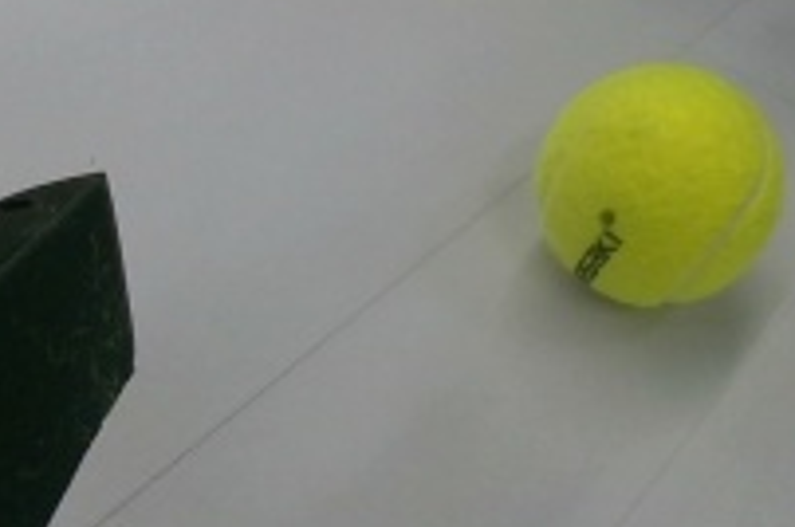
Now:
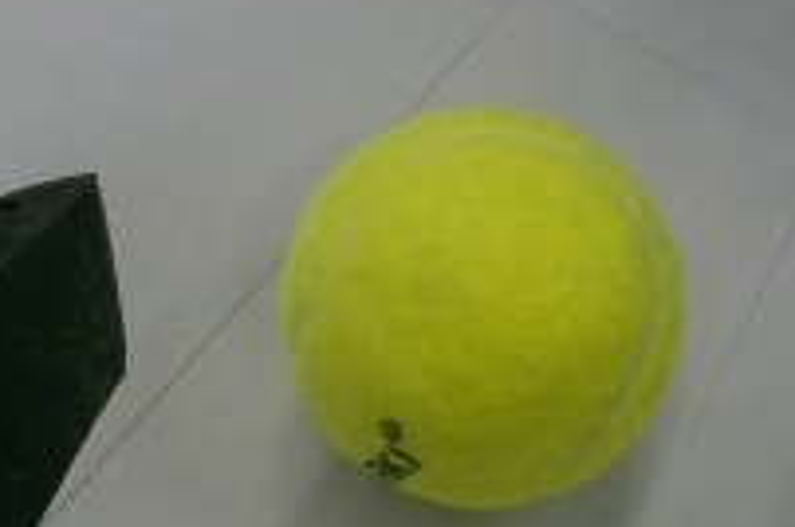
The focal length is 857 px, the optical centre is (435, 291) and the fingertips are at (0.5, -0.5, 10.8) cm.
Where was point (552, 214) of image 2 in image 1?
[709, 103]
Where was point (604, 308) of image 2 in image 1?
[735, 155]
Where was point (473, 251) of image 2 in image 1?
[664, 116]
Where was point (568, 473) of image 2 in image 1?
[708, 260]
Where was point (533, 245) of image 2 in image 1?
[698, 116]
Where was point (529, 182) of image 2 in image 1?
[696, 87]
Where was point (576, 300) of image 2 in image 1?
[720, 147]
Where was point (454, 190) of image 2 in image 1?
[653, 88]
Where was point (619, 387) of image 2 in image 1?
[743, 202]
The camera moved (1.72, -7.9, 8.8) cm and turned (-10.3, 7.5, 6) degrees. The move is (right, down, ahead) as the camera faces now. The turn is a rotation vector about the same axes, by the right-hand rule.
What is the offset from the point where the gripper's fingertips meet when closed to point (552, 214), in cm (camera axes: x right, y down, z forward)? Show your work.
In image 1: (709, 103)
Lens distortion: small
With the camera's turn undone = (709, 103) rotated by (10.3, -7.5, -6) degrees = (572, -81)
Parallax in y = -81 - 214 = -295 px
Pixels from centre = -81 - 291 = -372 px
Depth = (focal length * move down - pixels from centre * move ahead) / parallax = (857 * (-7.9) - (-372) * 8.8) / (-295) = (-6770.3 - (-3273.6)) / (-295) = -3496.7 / (-295) = 11.9 cm
Right of the camera = (x - centre x) * depth / focal length = (552 - 435) * 11.9 / 857 = 1.6 cm
Down from the camera = (y - centre y) * depth / focal length = (214 - 291) * 11.9 / 857 = -1.1 cm
From the fingertips = (right, down, depth) - fingertips = (1.6, -1.1, 11.9) - (0.5, -0.5, 10.8) = (1.1, -0.6, 1.1) cm
If I closed now, would that point be between the fingertips? maybe
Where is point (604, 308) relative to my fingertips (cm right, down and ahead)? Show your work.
In image 1: (735, 155)
Lens distortion: small
With the camera's turn undone = (735, 155) rotated by (10.3, -7.5, -6) degrees = (601, -27)
Parallax in y = -27 - 308 = -335 px
Pixels from centre = -27 - 291 = -318 px
Depth = (focal length * move down - pixels from centre * move ahead) / parallax = (857 * (-7.9) - (-318) * 8.8) / (-335) = (-6770.3 - (-2798.4)) / (-335) = -3971.9 / (-335) = 11.9 cm
Right of the camera = (x - centre x) * depth / focal length = (604 - 435) * 11.9 / 857 = 2.3 cm
Down from the camera = (y - centre y) * depth / focal length = (308 - 291) * 11.9 / 857 = 0.2 cm
From the fingertips = (right, down, depth) - fingertips = (2.3, 0.2, 11.9) - (0.5, -0.5, 10.8) = (1.8, 0.7, 1.1) cm
If I closed now, would that point be between the fingertips? maybe
